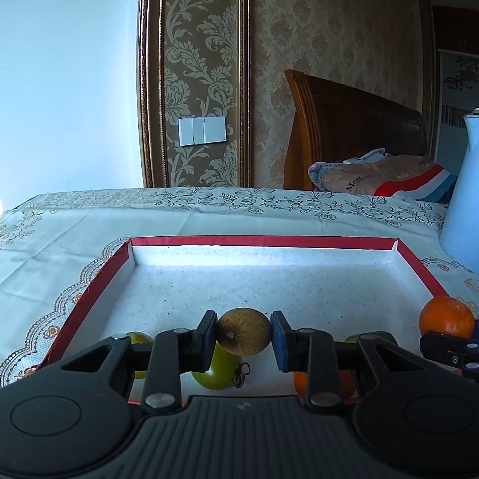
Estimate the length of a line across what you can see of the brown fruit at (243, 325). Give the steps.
True size ≈ 2.5 cm
Opposite edges: (243, 307), (243, 355)
Apparent size = 355 − 307 = 48 px
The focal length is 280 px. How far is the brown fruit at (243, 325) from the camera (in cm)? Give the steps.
Distance from the camera = focal length × true size / apparent size = 280 × 2.5 / 48 = 14.6 cm
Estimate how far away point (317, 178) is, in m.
1.09
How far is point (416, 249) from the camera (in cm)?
35.4
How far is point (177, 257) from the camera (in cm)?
30.7
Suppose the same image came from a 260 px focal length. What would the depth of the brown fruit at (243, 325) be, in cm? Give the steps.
Distance from the camera = focal length × true size / apparent size = 260 × 2.5 / 48 = 13.5 cm
